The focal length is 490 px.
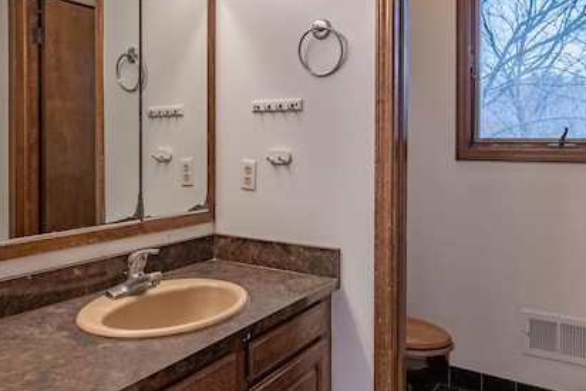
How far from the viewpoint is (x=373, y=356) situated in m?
1.59

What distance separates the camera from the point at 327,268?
1658 mm

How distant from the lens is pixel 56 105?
144 centimetres

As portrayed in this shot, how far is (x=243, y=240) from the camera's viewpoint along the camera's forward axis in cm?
186

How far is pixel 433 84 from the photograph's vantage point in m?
2.57

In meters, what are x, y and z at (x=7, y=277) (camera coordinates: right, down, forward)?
(-0.74, 0.21, 1.29)

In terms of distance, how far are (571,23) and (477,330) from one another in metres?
1.58

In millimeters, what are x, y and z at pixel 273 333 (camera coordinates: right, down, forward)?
(-52, 377, 1357)

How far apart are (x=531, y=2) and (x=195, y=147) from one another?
71.0 inches

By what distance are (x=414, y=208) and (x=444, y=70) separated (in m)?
0.76

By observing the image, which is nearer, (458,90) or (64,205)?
(64,205)

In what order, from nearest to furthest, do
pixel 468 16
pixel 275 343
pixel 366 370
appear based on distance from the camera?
1. pixel 275 343
2. pixel 366 370
3. pixel 468 16

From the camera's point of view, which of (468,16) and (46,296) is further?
(468,16)

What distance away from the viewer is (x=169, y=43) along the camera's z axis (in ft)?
5.75

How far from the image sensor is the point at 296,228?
1.73 meters

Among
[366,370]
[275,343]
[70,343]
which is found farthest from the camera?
[366,370]

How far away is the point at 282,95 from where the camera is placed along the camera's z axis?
5.66 feet

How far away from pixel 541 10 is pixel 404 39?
1240 millimetres

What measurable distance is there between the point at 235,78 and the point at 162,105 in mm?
296

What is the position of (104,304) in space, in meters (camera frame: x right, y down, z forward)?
(-0.51, 0.30, 1.35)

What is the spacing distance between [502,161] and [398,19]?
1205 mm

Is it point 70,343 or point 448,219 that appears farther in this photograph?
point 448,219

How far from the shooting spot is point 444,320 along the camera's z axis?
8.62 feet
